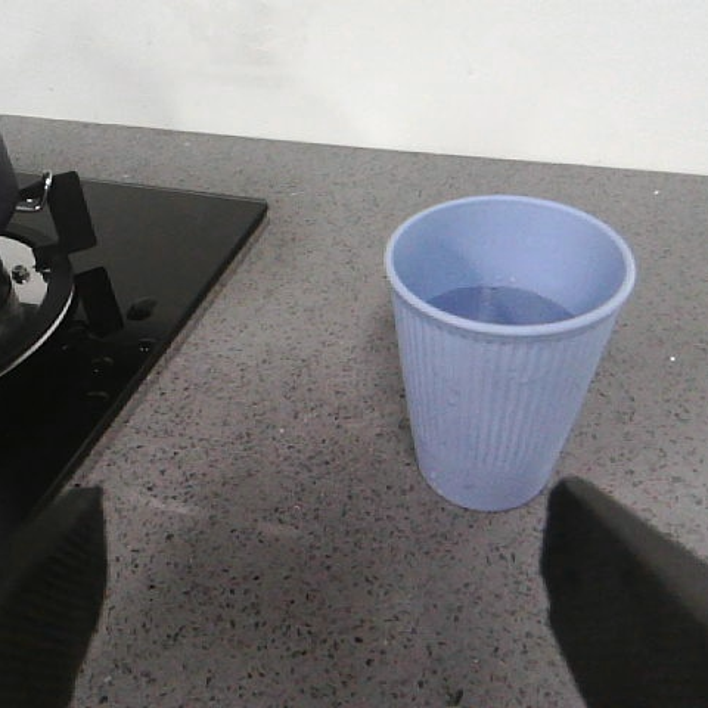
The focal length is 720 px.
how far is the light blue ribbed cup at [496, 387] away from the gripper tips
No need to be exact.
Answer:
~0.13 metres
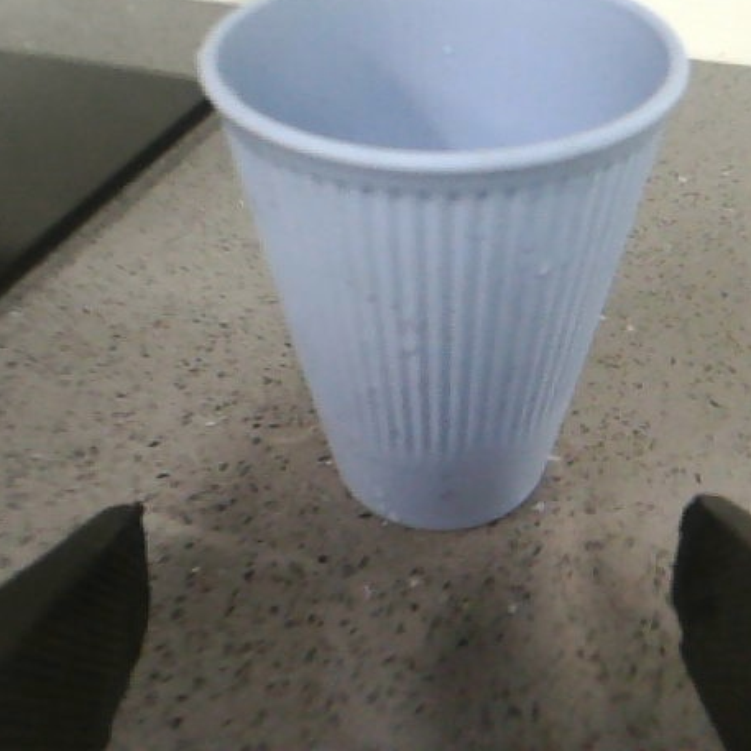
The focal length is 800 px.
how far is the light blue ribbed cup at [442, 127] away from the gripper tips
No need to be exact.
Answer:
~0.09 metres
